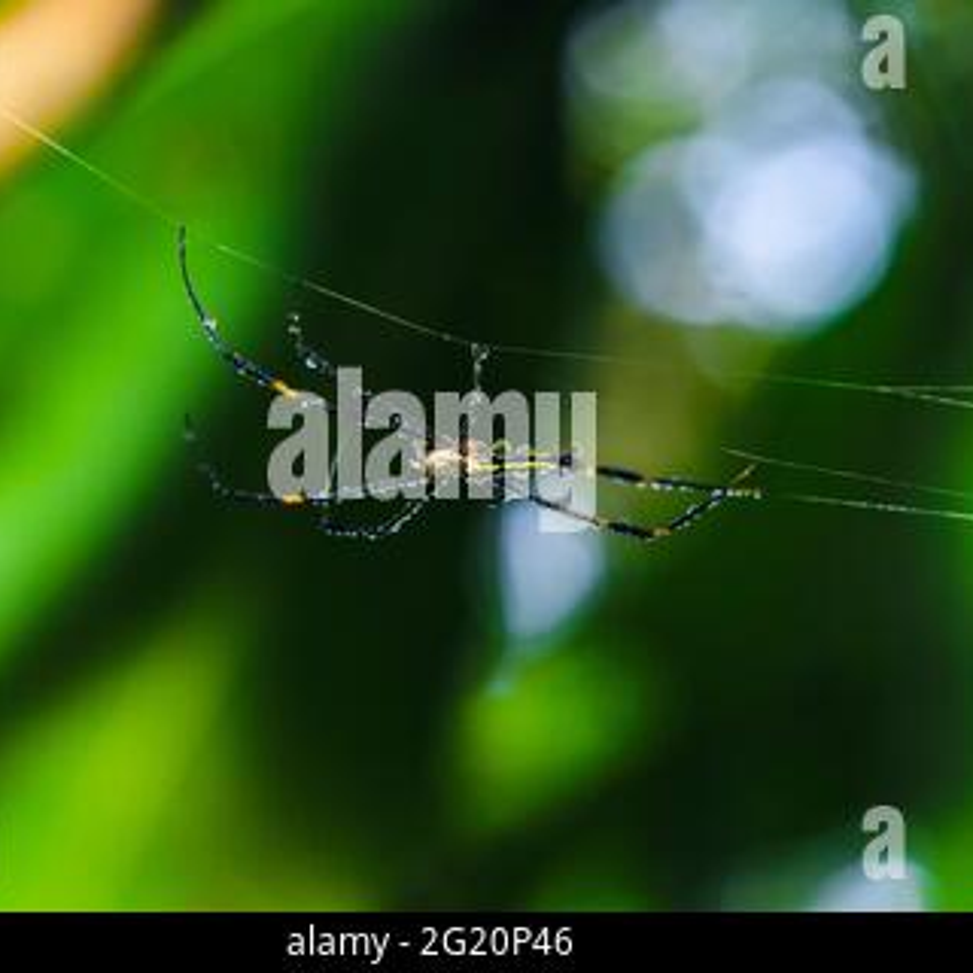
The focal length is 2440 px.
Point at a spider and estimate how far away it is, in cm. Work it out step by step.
Position in the image: (445, 454)
Edges: (190, 430), (761, 497)
Size in the image = sqrt((761 - 190)**2 + (497 - 430)**2) = 575 px
Real size ~ 8.0 cm
Distance = focal length * real size / size in the image = 2440 * 8.0 / 575 = 33.9 cm
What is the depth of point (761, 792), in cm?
30.6
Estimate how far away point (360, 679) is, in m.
0.303
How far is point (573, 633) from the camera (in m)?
0.304
